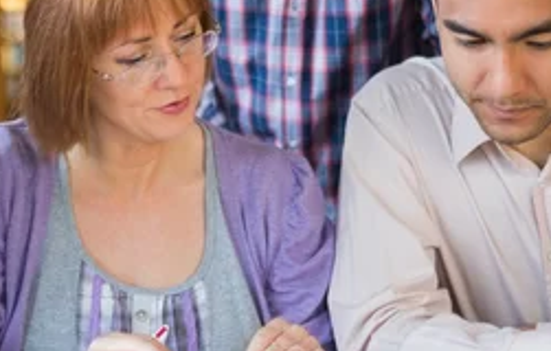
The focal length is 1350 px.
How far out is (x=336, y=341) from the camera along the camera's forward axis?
1.71 m

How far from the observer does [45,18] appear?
1.68 meters

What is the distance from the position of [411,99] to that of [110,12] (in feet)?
1.48

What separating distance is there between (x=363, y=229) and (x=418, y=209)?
92 millimetres

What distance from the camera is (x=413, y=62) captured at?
6.41 feet

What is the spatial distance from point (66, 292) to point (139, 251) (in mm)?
106

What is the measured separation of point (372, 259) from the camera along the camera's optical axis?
5.63 ft

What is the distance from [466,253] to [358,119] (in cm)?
23

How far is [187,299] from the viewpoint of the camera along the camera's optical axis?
1690 millimetres

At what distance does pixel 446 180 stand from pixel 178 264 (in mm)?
381

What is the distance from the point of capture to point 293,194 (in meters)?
1.78

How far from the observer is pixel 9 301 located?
1.67 m

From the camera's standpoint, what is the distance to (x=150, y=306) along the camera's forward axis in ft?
5.49

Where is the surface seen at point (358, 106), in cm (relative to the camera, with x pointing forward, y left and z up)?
(187, -12, 10)

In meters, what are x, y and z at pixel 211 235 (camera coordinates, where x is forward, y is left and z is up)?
(1.72, 0.08, -0.08)

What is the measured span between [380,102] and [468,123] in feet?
0.42

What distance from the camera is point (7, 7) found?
30.4 feet

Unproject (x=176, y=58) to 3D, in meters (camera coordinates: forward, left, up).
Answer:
(1.68, 0.12, 0.15)
